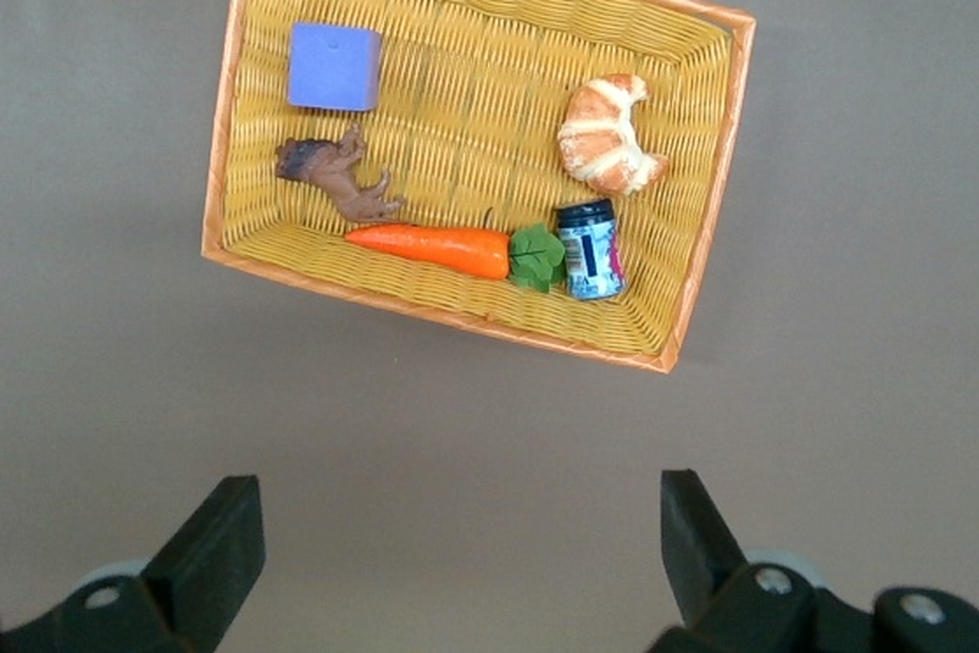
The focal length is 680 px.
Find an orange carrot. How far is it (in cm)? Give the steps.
Location: (467, 250)
Opposite edges: (358, 228), (508, 258)
Size in the image = sqrt((508 - 358)^2 + (258 - 228)^2) = 153 px
True size: about 13.2 cm
Distance = focal length * true size / size in the image = 680 * 13.2 / 153 = 58.7 cm
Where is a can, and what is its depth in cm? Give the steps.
Location: (585, 227)
Opposite edges: (583, 204), (599, 297)
Size in the image = sqrt((599 - 583)^2 + (297 - 204)^2) = 94 px
True size: about 7.6 cm
Distance = focal length * true size / size in the image = 680 * 7.6 / 94 = 55.0 cm
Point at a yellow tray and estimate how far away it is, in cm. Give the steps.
Location: (492, 34)
Opposite edges: (221, 78), (721, 196)
Size in the image = sqrt((721 - 221)^2 + (196 - 78)^2) = 514 px
True size: about 39.0 cm
Distance = focal length * true size / size in the image = 680 * 39.0 / 514 = 51.6 cm
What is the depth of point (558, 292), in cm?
58.1
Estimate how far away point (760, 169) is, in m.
0.576
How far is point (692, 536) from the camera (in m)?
0.123
